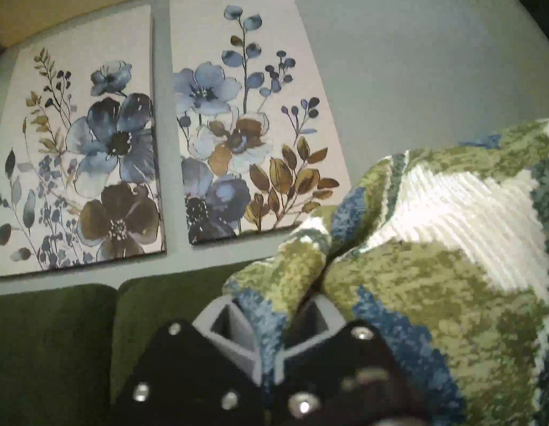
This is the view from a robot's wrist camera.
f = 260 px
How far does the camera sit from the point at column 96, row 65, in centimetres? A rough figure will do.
103

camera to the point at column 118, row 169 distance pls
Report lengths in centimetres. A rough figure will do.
93

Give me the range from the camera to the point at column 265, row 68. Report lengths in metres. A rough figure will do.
1.05

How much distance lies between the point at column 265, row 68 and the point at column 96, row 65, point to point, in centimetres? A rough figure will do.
78

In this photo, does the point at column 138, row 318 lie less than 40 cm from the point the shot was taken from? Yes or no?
no

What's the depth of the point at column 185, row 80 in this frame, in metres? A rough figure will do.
1.02

